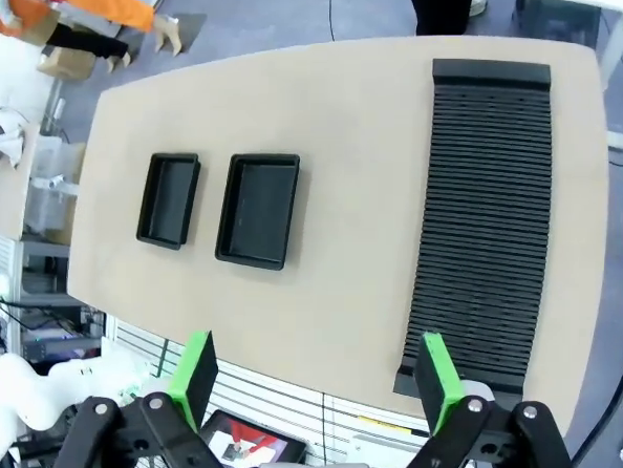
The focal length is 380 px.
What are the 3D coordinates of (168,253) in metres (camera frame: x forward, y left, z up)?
(0.738, 0.297, -0.040)

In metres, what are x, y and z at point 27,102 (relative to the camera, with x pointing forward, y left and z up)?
(2.610, 2.627, 1.231)

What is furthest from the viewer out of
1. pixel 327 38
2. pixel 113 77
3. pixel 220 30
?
pixel 113 77

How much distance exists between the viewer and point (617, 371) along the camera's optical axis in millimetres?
994

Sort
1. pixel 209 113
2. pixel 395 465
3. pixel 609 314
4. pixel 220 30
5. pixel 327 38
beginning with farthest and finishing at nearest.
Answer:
pixel 220 30, pixel 327 38, pixel 609 314, pixel 209 113, pixel 395 465

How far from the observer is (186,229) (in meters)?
0.703

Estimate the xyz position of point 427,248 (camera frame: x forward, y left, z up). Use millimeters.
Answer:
(503, -161, -19)

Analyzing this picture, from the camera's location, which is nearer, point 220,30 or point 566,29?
point 566,29

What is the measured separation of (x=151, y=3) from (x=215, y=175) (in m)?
2.390

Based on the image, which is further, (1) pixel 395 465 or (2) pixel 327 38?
(2) pixel 327 38

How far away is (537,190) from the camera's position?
1.454 feet

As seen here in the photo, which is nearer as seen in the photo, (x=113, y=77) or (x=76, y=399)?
(x=76, y=399)

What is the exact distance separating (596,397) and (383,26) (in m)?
1.810

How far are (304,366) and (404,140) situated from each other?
1.288 ft

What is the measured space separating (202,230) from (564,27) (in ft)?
4.259

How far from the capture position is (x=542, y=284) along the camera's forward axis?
1.407 ft

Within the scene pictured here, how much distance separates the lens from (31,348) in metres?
1.535

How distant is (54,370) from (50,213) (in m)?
1.409

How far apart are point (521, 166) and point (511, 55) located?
0.633ft

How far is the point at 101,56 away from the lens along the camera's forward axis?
7.357 feet

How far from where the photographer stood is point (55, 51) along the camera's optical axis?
2294 millimetres

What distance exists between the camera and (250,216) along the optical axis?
0.655 metres

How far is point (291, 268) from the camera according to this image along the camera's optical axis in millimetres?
613
